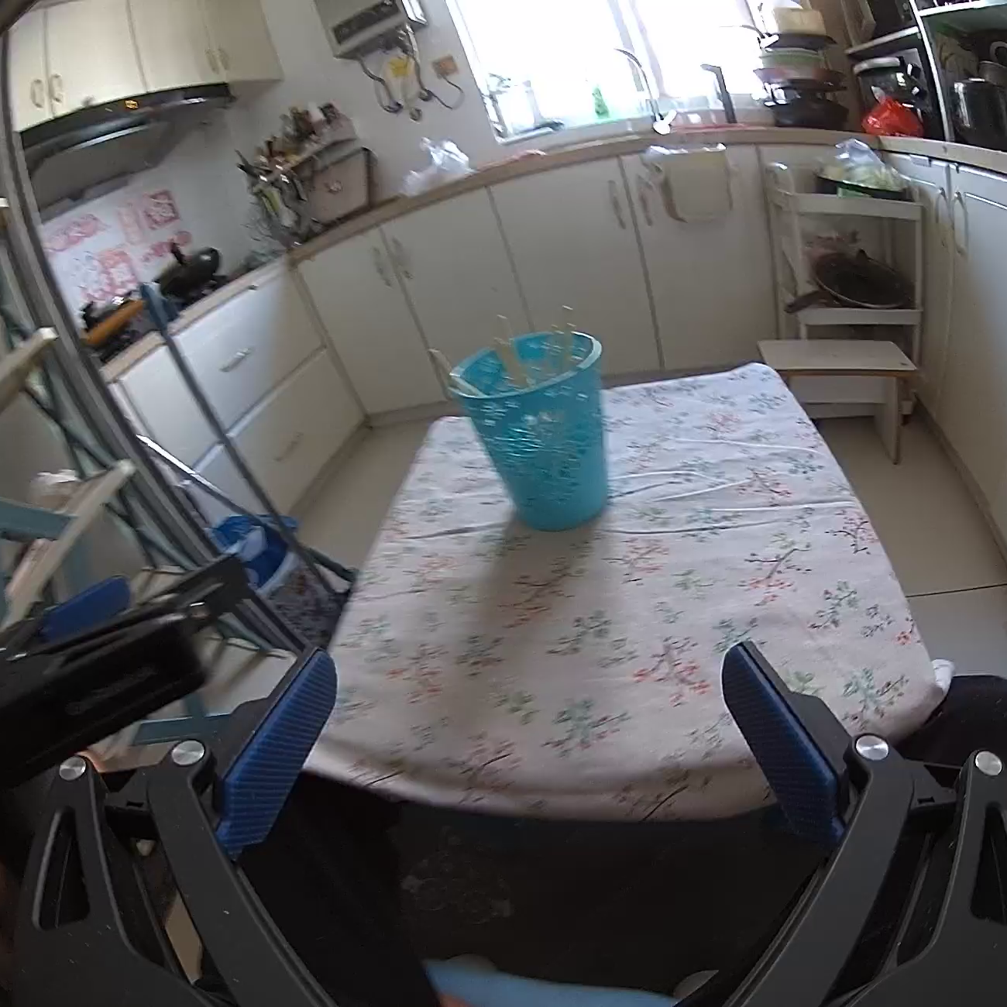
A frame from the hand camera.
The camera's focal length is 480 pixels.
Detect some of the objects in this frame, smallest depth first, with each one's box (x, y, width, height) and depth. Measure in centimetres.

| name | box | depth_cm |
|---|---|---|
| blue plastic basket | [454, 333, 154, 198] | 39.0 |
| beige towel | [662, 150, 70, 72] | 88.0 |
| black frying pan | [785, 250, 127, 64] | 88.9 |
| white wooden stool | [758, 339, 159, 125] | 91.3 |
| white rolling cart | [765, 163, 158, 255] | 94.6 |
| black frying pan | [156, 242, 65, 55] | 112.7 |
| clear plastic bag | [403, 137, 70, 59] | 121.4 |

